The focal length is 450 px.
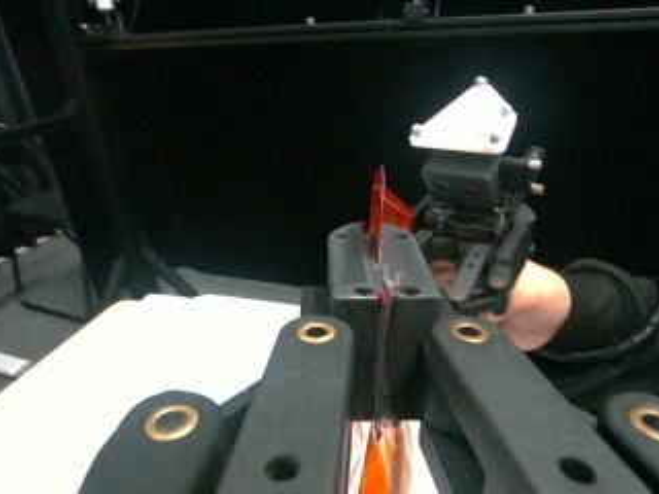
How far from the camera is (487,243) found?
0.268m

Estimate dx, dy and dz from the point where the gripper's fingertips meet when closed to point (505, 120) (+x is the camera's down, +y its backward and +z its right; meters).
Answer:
(-0.081, -0.147, 0.094)

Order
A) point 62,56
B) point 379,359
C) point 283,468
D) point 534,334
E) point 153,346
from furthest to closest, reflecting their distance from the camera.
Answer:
point 62,56
point 153,346
point 534,334
point 379,359
point 283,468

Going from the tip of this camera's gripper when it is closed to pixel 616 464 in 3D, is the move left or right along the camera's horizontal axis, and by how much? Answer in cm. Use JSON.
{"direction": "right", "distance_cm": 2.3}

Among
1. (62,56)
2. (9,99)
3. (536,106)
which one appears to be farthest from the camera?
(9,99)

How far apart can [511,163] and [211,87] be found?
1.295 meters

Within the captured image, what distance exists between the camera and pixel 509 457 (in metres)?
0.050

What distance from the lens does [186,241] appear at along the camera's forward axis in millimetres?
1665

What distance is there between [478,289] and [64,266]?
2.398 meters

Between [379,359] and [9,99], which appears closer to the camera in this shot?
[379,359]

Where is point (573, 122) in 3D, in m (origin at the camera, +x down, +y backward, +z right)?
(-0.317, -1.133, 0.619)

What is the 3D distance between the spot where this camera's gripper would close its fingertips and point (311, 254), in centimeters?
142.2

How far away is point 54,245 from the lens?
2.413m

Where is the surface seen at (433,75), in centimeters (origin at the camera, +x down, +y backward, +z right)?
(-45.5, -118.3, 27.4)

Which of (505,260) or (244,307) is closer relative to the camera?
(505,260)

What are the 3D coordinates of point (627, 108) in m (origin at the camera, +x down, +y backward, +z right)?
(-0.340, -1.091, 0.727)

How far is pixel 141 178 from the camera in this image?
1.554 meters

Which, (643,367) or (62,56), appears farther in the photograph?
(62,56)

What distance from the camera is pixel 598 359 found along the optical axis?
38.7cm

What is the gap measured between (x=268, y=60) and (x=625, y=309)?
118.0cm

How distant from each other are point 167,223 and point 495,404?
1745mm

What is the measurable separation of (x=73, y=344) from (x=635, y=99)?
1.287 metres

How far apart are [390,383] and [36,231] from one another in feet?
9.339

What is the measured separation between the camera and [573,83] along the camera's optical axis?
1099 millimetres

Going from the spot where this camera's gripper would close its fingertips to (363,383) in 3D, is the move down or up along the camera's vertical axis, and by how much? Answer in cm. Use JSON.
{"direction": "down", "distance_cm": 1.8}

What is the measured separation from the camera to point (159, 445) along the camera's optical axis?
0.168 ft

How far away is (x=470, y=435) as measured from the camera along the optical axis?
0.061m
